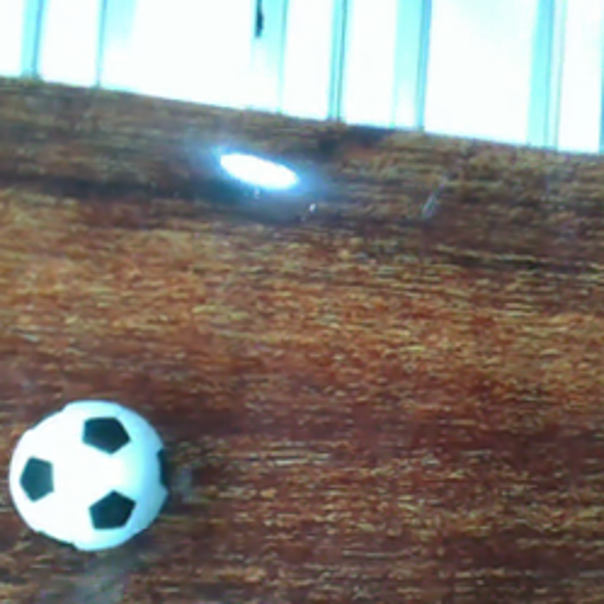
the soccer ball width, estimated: 0.03 metres.
